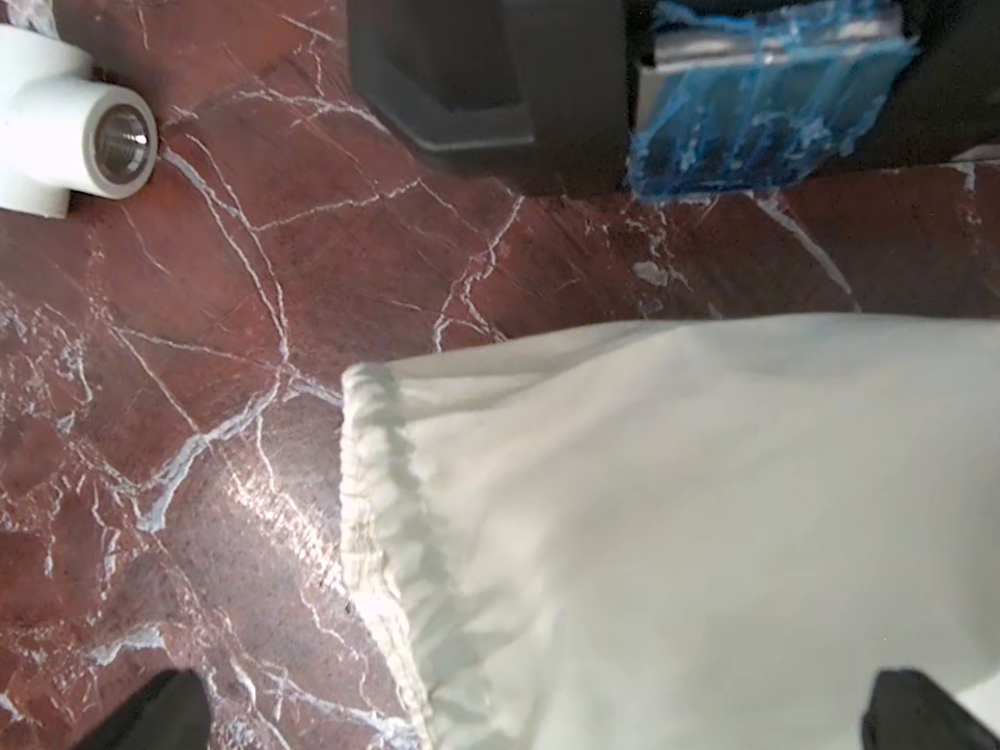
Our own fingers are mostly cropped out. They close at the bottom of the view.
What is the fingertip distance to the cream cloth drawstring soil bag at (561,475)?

Approximately 4.5 cm

